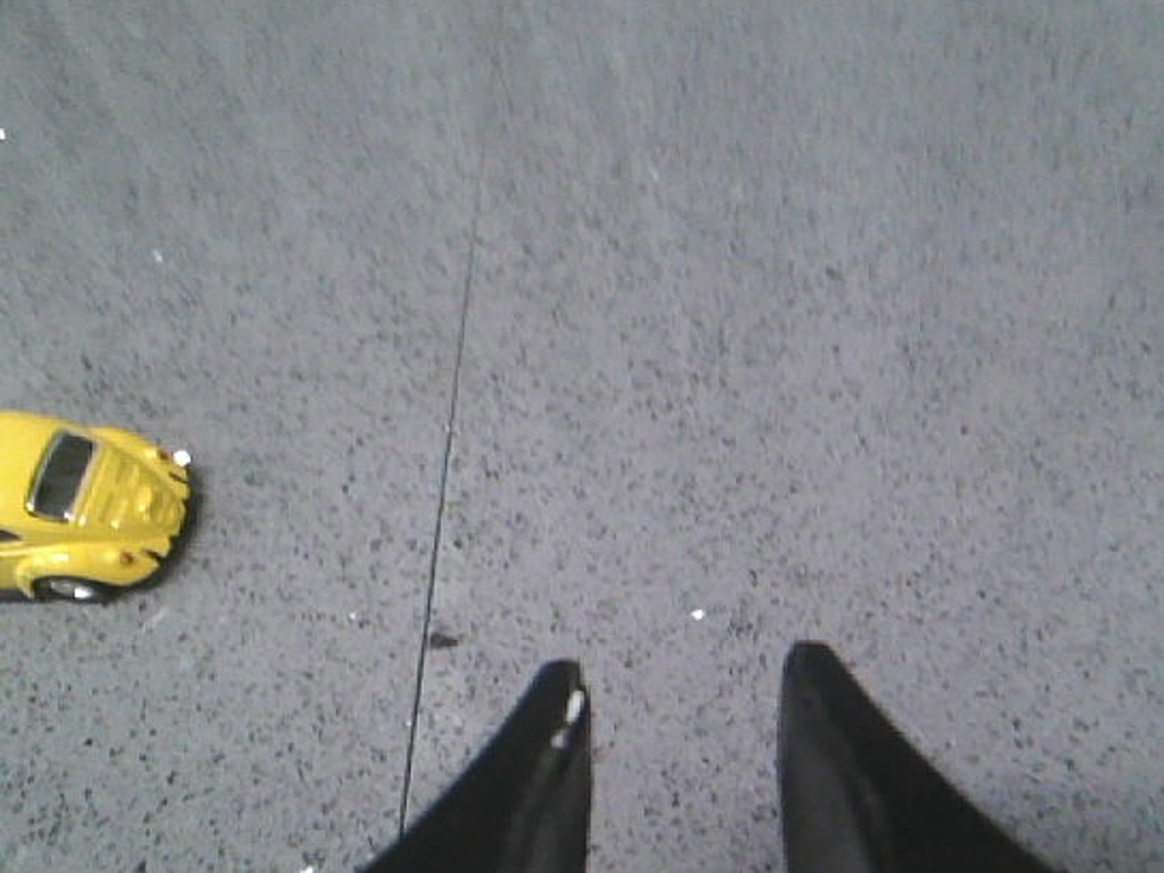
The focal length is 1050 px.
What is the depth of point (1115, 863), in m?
0.242
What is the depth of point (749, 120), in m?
0.399
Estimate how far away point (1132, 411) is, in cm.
31.5
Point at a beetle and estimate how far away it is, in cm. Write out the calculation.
Position in the image: (93, 495)
Endpoints: (95, 426), (95, 602)
Apparent size = 602 − 426 = 176 px
True size ≈ 4.8 cm
Distance from the camera = focal length × true size / apparent size = 1050 × 4.8 / 176 = 28.6 cm
